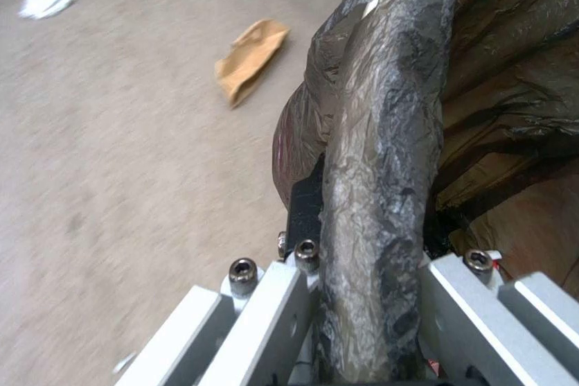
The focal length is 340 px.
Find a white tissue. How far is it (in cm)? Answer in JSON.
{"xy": [47, 1], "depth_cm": 98.8}
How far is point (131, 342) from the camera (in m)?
0.472
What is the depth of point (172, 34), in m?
0.856
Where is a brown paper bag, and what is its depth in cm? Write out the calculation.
Pixel: (248, 59)
Opposite edges: (222, 91), (279, 22)
Size in the image = √((279 - 222)² + (91 - 22)²) = 89 px
Real size ≈ 19.9 cm
Depth = focal length × real size / size in the image = 340 × 19.9 / 89 = 76.0 cm
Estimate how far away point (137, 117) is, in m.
0.709
